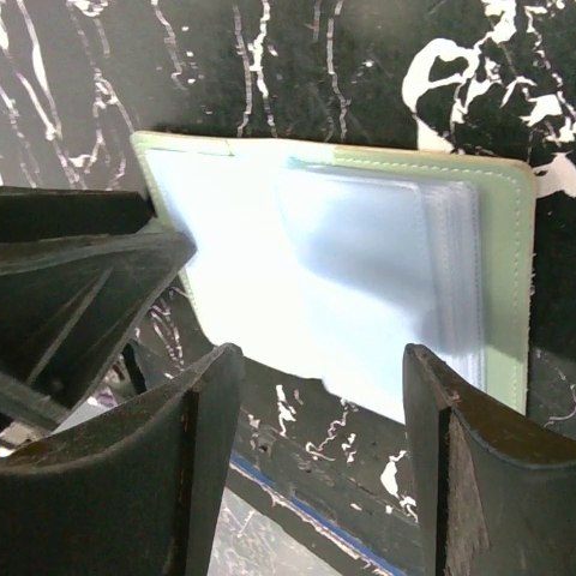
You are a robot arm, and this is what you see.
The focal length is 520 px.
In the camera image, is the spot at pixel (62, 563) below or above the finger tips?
below
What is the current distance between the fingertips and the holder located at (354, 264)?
1.3 in
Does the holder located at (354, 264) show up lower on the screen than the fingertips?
no
